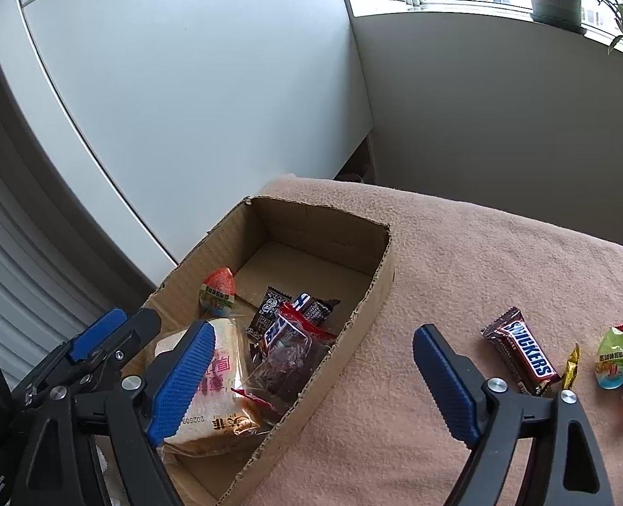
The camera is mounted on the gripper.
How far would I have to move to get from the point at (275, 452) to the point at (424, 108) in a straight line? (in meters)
Looks like 0.716 m.
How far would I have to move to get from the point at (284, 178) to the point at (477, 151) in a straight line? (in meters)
Looks like 0.506 m.
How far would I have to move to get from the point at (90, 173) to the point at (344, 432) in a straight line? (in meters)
Looks like 0.306 m.
